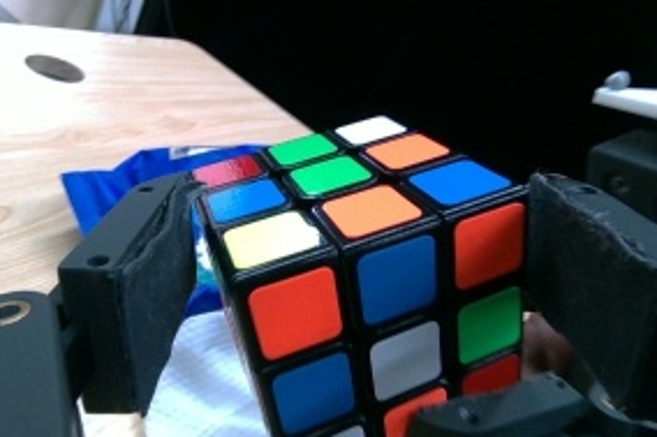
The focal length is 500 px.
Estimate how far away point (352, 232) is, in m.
0.09
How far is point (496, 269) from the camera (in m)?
0.09
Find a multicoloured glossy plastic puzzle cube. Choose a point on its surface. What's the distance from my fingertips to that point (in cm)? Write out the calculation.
Where the fingertips would meet: pixel (351, 207), depth ≈ 11.2 cm
Multicoloured glossy plastic puzzle cube: pixel (366, 227), depth ≈ 8.5 cm
Forward = object depth − fingertip depth = 8.5 − 11.2 = -2.7 cm
Right of the fingertips ≈ 0.0 cm
Down from the fingertips ≈ 0.3 cm
Distance = √(forward² + right² + down²) = √((-2.7)² + 0.0² + 0.3²) = 2.7 cm
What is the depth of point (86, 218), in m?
0.26
